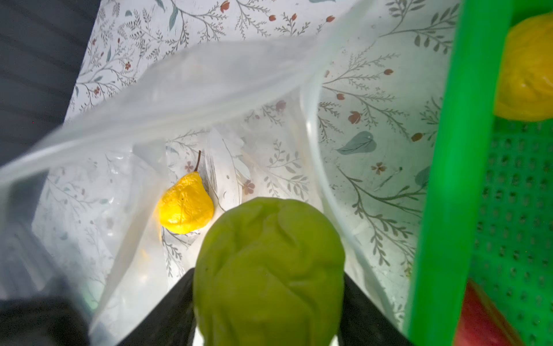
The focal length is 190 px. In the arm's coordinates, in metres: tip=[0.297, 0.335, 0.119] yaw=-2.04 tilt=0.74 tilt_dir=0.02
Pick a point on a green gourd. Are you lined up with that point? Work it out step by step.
Green gourd: pixel (269, 270)
Going straight down, the gripper lands at: (264, 279)
Offset right in the image ≈ 0.013 m
Offset up in the image ≈ 0.012 m
Image right, in the arm's axes = (cos(yaw), sin(yaw)) = (cos(-2.04), sin(-2.04)) = (-0.452, -0.892)
Image up, in the arm's axes = (-sin(yaw), cos(yaw)) = (0.892, -0.452)
Move = offset right × image right + offset up × image up = 0.013 × (-0.452, -0.892) + 0.012 × (0.892, -0.452) = (0.005, -0.017) m
New position = tip + move = (0.297, 0.335) + (0.005, -0.017) = (0.302, 0.318) m
Length of the move = √(0.005² + (-0.017)²) = 0.018 m
Lined up (within 0.02 m)? 0.018 < 0.02, so yes
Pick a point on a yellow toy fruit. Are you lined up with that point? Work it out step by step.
Yellow toy fruit: pixel (185, 210)
Going straight down, the gripper lands at: (264, 279)
Offset right in the image ≈ -0.116 m
Offset up in the image ≈ 0.028 m
Image right, in the arm's axes = (cos(yaw), sin(yaw)) = (cos(-2.04), sin(-2.04)) = (-0.452, -0.892)
Image up, in the arm's axes = (-sin(yaw), cos(yaw)) = (0.892, -0.452)
Move = offset right × image right + offset up × image up = -0.116 × (-0.452, -0.892) + 0.028 × (0.892, -0.452) = (0.077, 0.091) m
New position = tip + move = (0.297, 0.335) + (0.077, 0.091) = (0.374, 0.426) m
Length of the move = √(0.077² + 0.091²) = 0.119 m
Lined up (within 0.02 m)? 0.119 ≥ 0.02, so no
